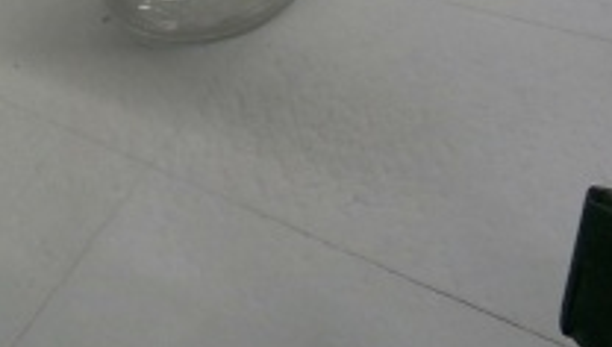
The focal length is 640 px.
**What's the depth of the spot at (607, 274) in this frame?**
0.088 m

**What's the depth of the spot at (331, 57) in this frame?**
0.197 m

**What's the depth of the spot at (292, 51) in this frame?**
0.199 m

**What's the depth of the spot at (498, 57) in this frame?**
0.194 m

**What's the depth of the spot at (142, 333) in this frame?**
0.148 m

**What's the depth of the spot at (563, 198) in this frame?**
0.167 m

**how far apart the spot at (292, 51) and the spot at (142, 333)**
0.097 m

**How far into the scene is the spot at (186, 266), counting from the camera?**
0.158 m

